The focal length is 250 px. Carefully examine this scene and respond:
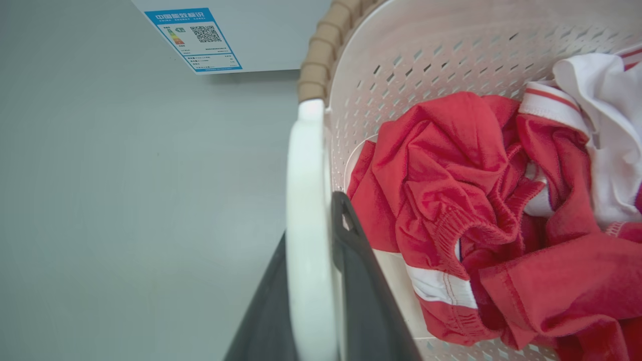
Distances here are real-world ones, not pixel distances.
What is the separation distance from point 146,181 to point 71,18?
0.243 meters

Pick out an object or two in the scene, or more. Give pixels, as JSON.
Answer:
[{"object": "basket wall", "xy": [426, 55]}, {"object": "white loop handle", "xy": [305, 165]}]

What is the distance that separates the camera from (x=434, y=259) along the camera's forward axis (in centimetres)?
15.8

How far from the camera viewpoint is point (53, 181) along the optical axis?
0.298 m

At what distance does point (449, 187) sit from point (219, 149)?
0.257 meters

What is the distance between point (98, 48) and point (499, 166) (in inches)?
18.17

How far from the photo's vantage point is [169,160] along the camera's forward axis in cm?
30.1

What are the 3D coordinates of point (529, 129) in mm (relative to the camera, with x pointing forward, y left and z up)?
(169, -151, 46)

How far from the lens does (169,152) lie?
0.989 feet

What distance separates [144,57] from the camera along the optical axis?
0.981ft

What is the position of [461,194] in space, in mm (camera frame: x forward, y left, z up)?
(154, -90, -2)

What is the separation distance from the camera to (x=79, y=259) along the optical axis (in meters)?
0.287

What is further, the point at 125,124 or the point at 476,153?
the point at 125,124

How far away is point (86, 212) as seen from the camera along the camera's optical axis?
297mm

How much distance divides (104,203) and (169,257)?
0.116 meters

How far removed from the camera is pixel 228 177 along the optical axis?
0.294m

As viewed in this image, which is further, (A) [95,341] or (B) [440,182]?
(A) [95,341]
